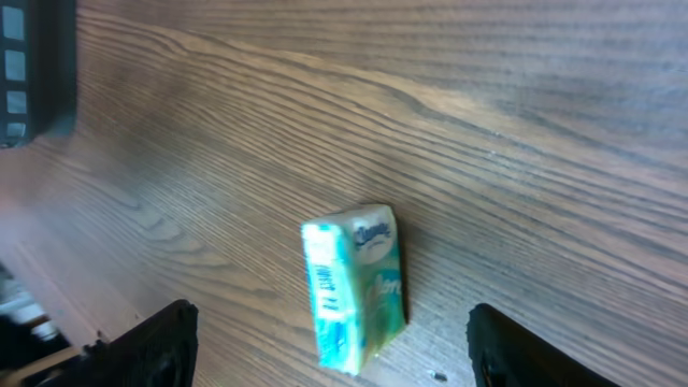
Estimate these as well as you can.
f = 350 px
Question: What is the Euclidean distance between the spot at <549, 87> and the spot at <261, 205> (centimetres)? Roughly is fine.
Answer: 19

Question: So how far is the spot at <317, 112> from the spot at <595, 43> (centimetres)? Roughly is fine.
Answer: 14

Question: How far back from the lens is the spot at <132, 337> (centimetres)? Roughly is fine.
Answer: 7

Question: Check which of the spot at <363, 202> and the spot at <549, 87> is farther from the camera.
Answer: spot at <363, 202>

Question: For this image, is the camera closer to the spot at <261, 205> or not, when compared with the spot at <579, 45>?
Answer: No.

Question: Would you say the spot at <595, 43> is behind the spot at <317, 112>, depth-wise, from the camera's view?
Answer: No.

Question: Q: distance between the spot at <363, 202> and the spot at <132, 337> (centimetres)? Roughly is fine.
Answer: 15

